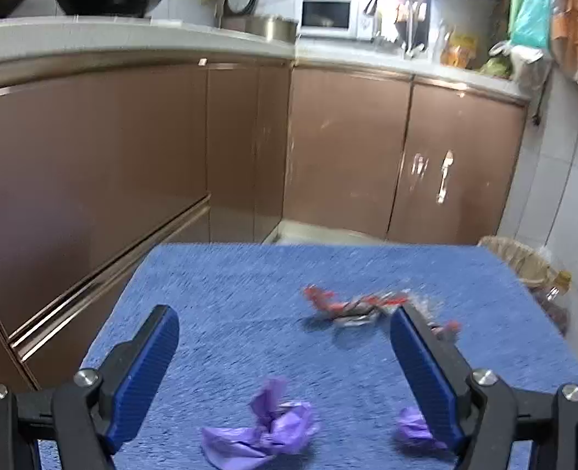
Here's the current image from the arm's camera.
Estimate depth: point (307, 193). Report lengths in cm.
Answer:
136.0 cm
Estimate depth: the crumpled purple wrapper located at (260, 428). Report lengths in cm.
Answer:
22.3 cm
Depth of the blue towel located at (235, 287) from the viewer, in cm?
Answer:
42.2 cm
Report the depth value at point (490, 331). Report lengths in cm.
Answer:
36.3 cm
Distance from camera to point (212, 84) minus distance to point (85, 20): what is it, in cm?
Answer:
36.7 cm
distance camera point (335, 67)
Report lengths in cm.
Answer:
110.3 cm
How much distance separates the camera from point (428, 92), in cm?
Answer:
104.1 cm
